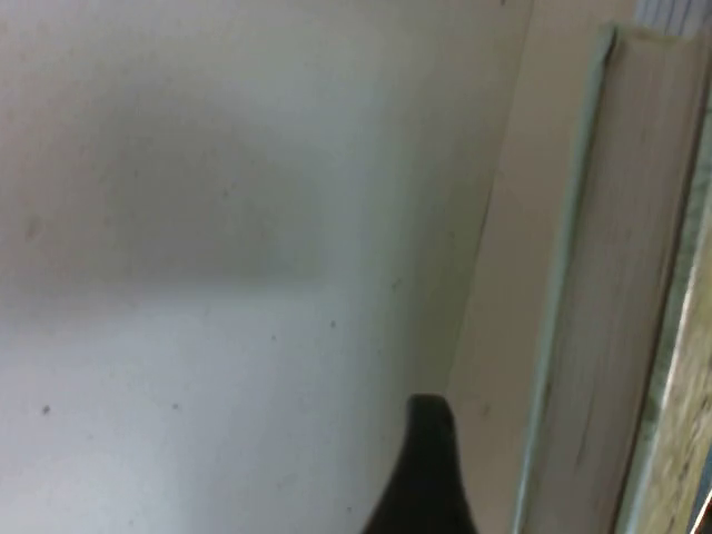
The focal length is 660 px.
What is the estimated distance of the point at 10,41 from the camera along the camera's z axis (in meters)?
0.11

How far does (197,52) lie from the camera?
136 mm

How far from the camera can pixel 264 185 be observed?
0.16m

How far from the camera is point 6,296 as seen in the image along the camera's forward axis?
11.6 cm

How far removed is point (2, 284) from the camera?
11.5 cm

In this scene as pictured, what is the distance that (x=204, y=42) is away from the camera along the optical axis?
0.14m

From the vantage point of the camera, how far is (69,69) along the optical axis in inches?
4.59
